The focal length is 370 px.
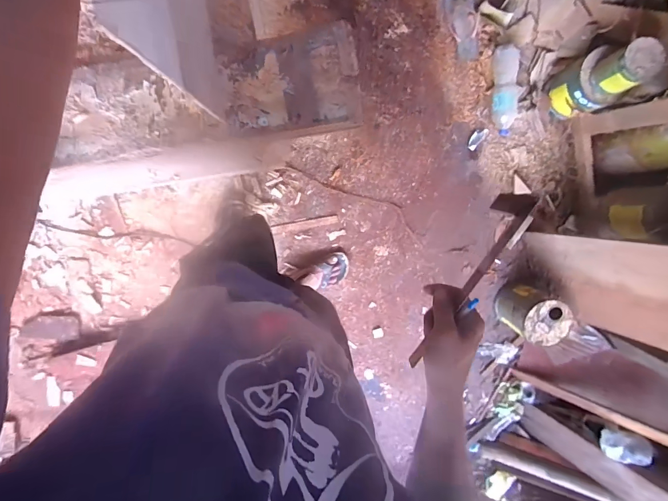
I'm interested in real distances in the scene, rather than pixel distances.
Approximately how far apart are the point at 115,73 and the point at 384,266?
1.050 m

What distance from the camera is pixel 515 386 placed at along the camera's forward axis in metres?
1.439

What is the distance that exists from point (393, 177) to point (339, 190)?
0.652 feet

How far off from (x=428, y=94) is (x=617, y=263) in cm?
79.6

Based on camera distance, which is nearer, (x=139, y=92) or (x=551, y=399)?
(x=139, y=92)

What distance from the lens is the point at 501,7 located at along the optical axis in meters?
1.217

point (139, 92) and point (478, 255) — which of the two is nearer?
point (139, 92)

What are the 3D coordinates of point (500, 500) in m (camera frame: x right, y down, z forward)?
(0.715, 1.071, 1.567)

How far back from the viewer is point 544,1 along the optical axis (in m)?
1.203

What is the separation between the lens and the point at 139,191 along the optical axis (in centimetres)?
127.1

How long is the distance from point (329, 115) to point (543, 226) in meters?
1.103

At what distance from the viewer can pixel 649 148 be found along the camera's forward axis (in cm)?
104.2

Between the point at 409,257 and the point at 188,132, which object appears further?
the point at 409,257

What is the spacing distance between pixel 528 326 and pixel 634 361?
1.108 ft

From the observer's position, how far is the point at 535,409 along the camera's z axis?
1.413 meters

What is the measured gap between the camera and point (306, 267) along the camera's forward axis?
1334 millimetres

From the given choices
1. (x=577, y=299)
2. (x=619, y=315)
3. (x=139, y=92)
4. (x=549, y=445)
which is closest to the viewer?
(x=139, y=92)

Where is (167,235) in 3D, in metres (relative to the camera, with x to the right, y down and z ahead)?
(-0.595, -0.054, 1.307)

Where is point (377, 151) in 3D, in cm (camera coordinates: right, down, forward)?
(15.6, -35.4, 130.3)

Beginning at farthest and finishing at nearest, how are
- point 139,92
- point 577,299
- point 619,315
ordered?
point 577,299, point 619,315, point 139,92

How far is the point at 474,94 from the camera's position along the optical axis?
127.8cm

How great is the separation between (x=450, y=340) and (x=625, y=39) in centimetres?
109.7

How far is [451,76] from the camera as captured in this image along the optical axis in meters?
1.279
